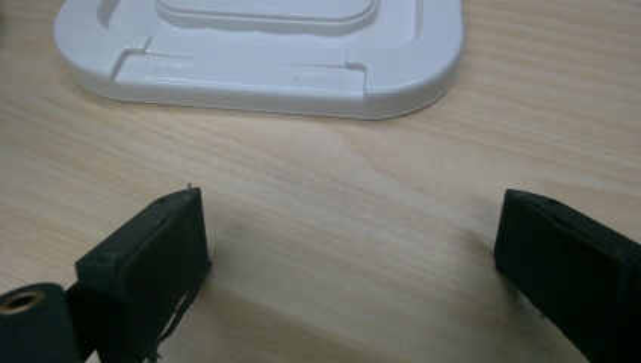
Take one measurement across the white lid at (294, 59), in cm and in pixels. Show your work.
True span: about 14.7 cm
Opposite edges: (65, 59), (457, 59)
Span in the image = 457 - 65 = 392 px
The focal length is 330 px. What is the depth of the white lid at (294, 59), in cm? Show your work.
Depth = focal length * true span / span in the image = 330 * 14.7 / 392 = 12.4 cm
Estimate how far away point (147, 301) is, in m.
0.061
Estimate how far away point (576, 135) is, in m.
0.120
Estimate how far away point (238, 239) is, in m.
0.103
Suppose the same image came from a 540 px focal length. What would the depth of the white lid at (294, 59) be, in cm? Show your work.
Depth = focal length * true span / span in the image = 540 * 14.7 / 392 = 20.2 cm
